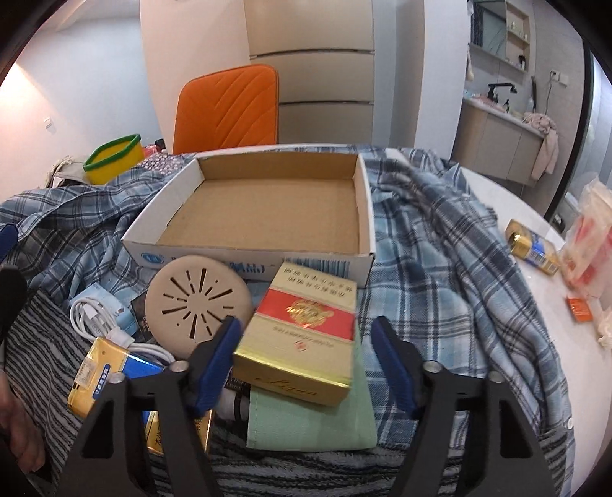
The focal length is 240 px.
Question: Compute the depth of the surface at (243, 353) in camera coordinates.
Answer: about 0.097 m

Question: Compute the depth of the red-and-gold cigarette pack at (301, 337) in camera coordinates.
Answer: about 0.114 m

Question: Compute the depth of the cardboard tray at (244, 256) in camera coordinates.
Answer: about 0.177 m

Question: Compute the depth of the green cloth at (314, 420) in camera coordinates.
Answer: about 0.098 m

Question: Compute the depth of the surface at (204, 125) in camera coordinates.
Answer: about 0.502 m

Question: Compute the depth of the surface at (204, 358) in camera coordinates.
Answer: about 0.078 m

